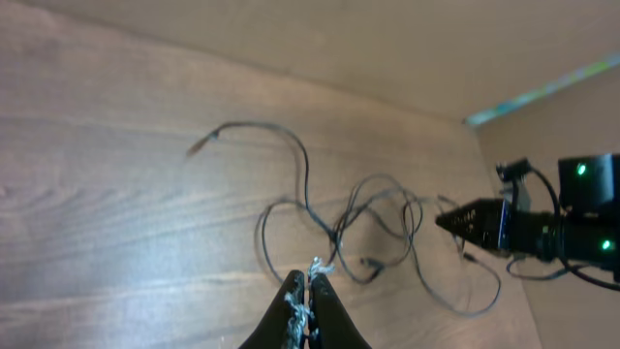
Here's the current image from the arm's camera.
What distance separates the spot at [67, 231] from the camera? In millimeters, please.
363
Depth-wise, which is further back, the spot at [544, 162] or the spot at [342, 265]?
spot at [544, 162]
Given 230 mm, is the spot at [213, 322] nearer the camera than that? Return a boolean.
false
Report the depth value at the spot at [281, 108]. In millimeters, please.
608
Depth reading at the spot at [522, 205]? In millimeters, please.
425
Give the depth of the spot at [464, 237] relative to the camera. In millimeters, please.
437
